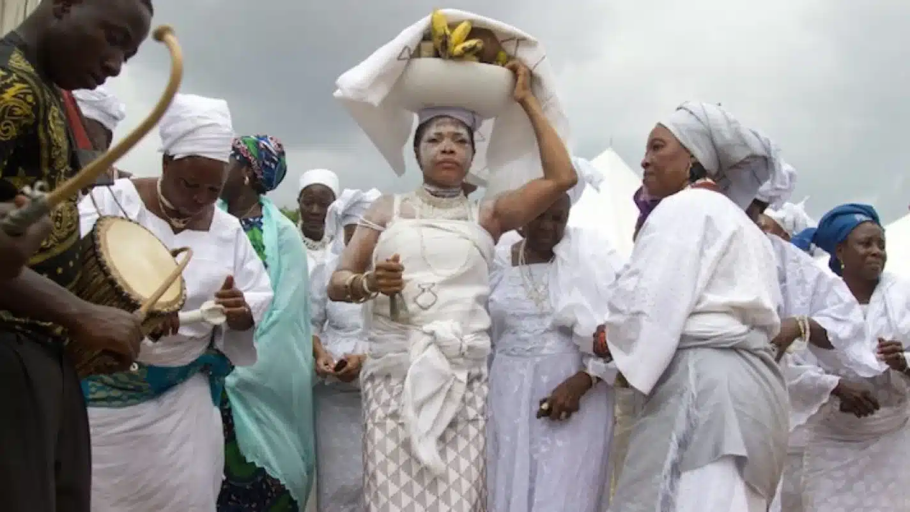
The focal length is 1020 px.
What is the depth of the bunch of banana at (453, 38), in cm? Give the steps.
Opposite edges: (430, 40), (482, 40)
Actual size: about 22.7 cm
Size in pixels = 482 - 430 = 52 px
Distance = focal length * actual size / size in pixels = 1020 * 22.7 / 52 = 445.3 cm
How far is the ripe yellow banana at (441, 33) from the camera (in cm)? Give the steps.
Opposite edges: (440, 10), (440, 57)
Actual size: about 20.4 cm
Size in pixels = 57 - 10 = 47 px
Distance = focal length * actual size / size in pixels = 1020 * 20.4 / 47 = 442.7 cm
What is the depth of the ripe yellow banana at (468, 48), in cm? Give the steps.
Opposite edges: (453, 49), (482, 48)
Actual size: about 12.8 cm
Size in pixels = sqrt((482 - 453)^2 + (49 - 48)^2) = 29 px
Distance = focal length * actual size / size in pixels = 1020 * 12.8 / 29 = 450.2 cm
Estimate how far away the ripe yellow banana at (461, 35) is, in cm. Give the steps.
Opposite edges: (467, 20), (451, 49)
Actual size: about 14.3 cm
Size in pixels = sqrt((467 - 451)^2 + (49 - 20)^2) = 33 px
Distance = focal length * actual size / size in pixels = 1020 * 14.3 / 33 = 442.0 cm
